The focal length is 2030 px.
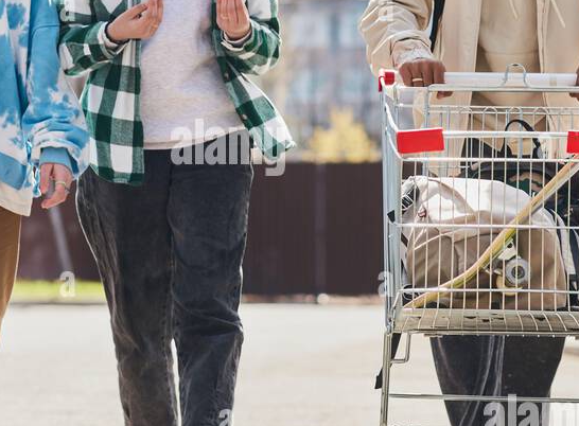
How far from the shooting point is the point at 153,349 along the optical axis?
21.6 feet

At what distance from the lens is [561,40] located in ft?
20.9

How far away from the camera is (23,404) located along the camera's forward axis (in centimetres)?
1171

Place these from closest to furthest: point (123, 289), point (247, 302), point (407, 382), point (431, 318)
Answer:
point (431, 318) < point (123, 289) < point (407, 382) < point (247, 302)

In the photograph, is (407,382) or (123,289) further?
(407,382)

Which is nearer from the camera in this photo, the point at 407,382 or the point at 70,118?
the point at 70,118

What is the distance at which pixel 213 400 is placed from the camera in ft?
20.7

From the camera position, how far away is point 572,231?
5785 mm

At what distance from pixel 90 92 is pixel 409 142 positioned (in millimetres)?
1439

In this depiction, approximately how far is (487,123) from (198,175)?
92 centimetres

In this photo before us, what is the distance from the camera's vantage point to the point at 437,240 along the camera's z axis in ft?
18.2

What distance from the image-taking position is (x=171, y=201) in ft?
21.2

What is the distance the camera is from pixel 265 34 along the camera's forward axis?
254 inches

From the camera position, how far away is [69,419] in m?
10.8

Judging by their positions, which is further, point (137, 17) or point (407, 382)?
point (407, 382)

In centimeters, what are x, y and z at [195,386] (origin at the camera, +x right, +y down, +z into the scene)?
(-29, 54, 635)

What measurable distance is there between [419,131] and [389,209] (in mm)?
248

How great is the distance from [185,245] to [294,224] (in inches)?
1193

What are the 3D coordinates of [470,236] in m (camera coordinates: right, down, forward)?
(0.49, 0.07, 5.55)

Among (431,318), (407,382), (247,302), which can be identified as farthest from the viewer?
(247,302)

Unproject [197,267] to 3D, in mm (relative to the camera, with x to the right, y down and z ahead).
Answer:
(-290, 173, 6394)

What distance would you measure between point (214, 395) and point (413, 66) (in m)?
1.27

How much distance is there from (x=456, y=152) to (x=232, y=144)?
0.88 metres
